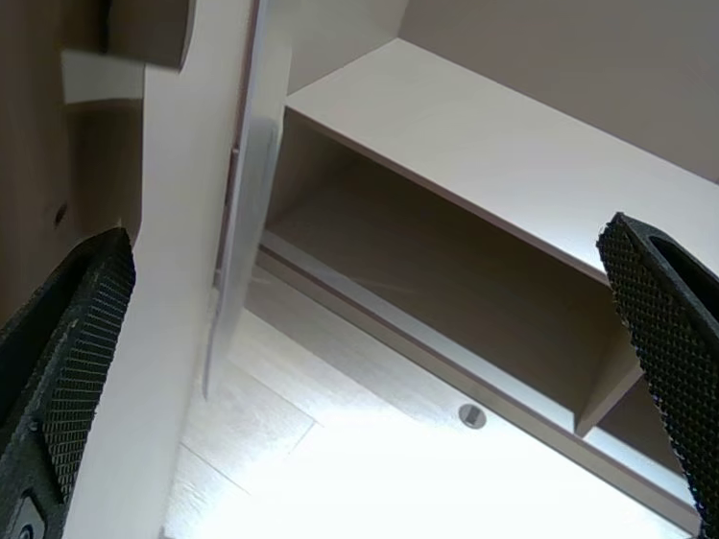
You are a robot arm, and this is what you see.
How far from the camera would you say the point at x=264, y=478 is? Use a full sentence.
The camera sees the point at x=264, y=478 at a depth of 104 centimetres.
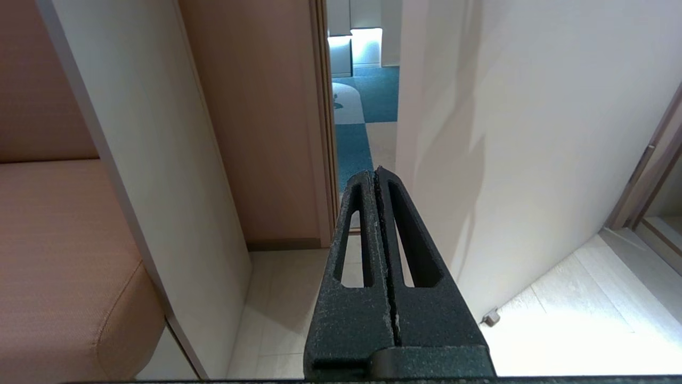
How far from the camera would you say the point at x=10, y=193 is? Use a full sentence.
The camera sees the point at x=10, y=193 at a depth of 78 centimetres.
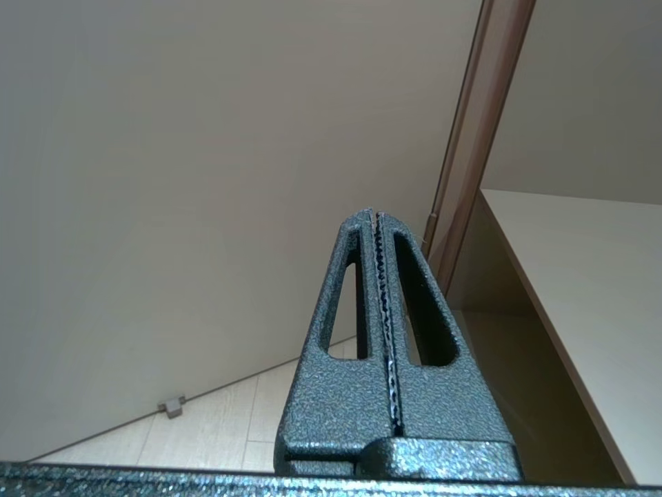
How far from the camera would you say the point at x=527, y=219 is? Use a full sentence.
The camera sees the point at x=527, y=219 at a depth of 79 centimetres.
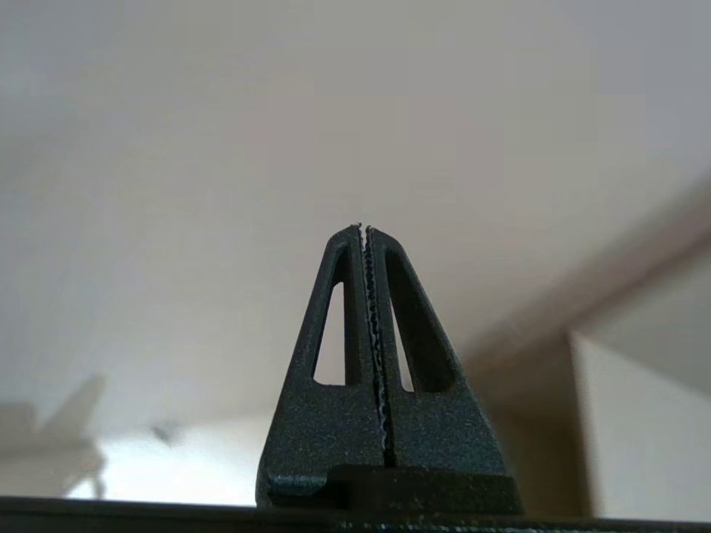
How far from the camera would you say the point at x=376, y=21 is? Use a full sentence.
The camera sees the point at x=376, y=21 at a depth of 28 centimetres.
